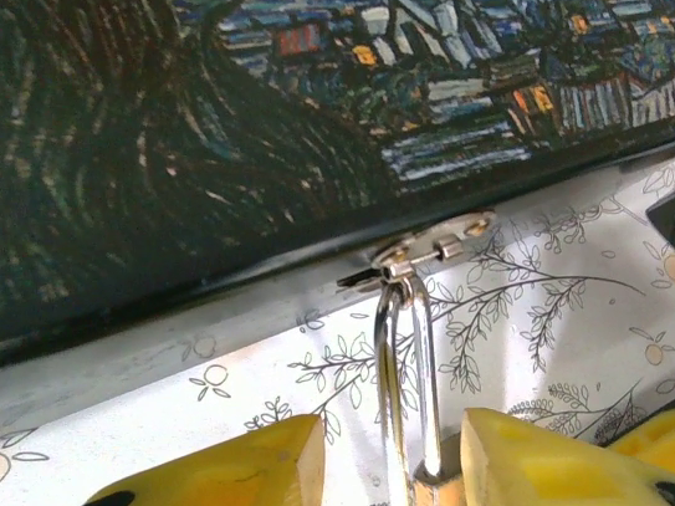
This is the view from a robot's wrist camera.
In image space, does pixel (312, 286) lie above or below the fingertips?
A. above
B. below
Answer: A
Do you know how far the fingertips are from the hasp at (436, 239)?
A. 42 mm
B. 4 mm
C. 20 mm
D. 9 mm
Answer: A
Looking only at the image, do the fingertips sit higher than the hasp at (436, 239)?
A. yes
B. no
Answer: B
